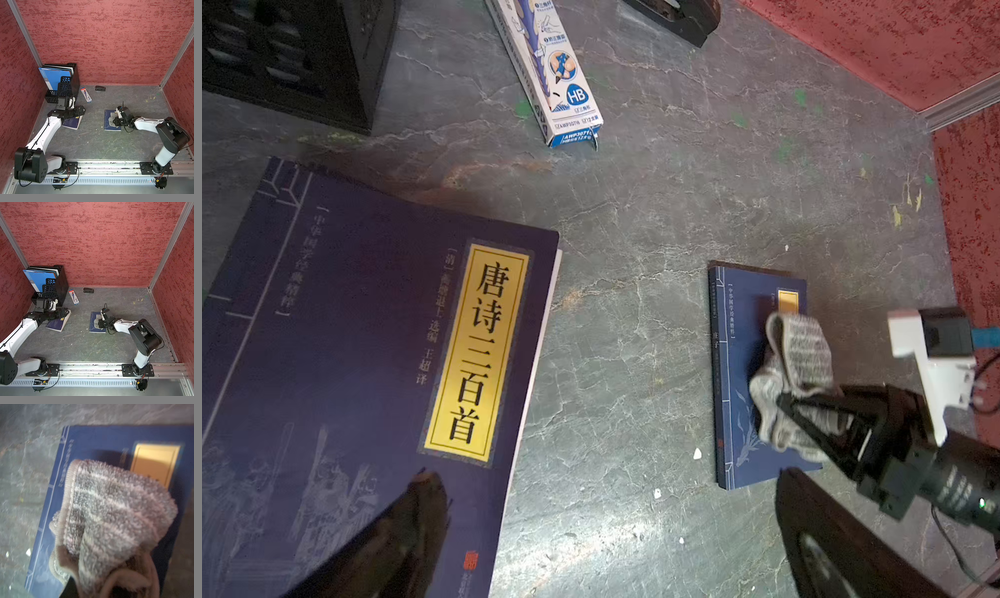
To get my fingers lined up with the cloth seen at (797, 362), which way and how far do I move sideways, in centimeters?
Answer:
17.1 cm to the right
Looking down the gripper's axis, how far ahead of the tips is the cloth seen at (797, 362), in centimeters?
Answer:
18.8 cm
